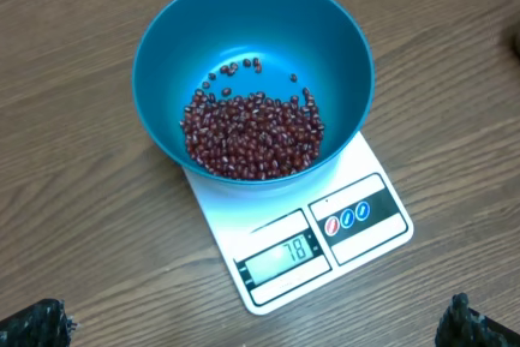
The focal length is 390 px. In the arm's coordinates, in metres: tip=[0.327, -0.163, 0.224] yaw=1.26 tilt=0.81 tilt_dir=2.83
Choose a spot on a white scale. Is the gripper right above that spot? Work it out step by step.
White scale: at (311, 243)
Spot straight below the gripper: (255, 327)
Offset right in the image ≈ 0.044 m
Offset up in the image ≈ 0.065 m
Image right, in the arm's axes = (cos(yaw), sin(yaw)) = (cos(1.26), sin(1.26)) = (0.306, 0.952)
Image up, in the arm's axes = (-sin(yaw), cos(yaw)) = (-0.952, 0.306)
Move = offset right × image right + offset up × image up = 0.044 × (0.306, 0.952) + 0.065 × (-0.952, 0.306) = (-0.048, 0.062) m
Goal = tip + move = (0.327, -0.163) + (-0.048, 0.062) = (0.279, -0.101) m
Length of the move = √((-0.048)² + 0.062²) = 0.078 m
Lined up (within 0.02 m)? 0.078 ≥ 0.02, so no
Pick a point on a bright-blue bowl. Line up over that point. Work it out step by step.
Bright-blue bowl: at (253, 78)
Spot straight below the gripper: (255, 327)
Offset right in the image ≈ -0.005 m
Offset up in the image ≈ 0.204 m
Image right, in the arm's axes = (cos(yaw), sin(yaw)) = (cos(1.26), sin(1.26)) = (0.306, 0.952)
Image up, in the arm's axes = (-sin(yaw), cos(yaw)) = (-0.952, 0.306)
Move = offset right × image right + offset up × image up = -0.005 × (0.306, 0.952) + 0.204 × (-0.952, 0.306) = (-0.196, 0.058) m
Goal = tip + move = (0.327, -0.163) + (-0.196, 0.058) = (0.131, -0.105) m
Length of the move = √((-0.196)² + 0.058²) = 0.204 m
Lined up already (within 0.02 m)? 0.204 ≥ 0.02, so no
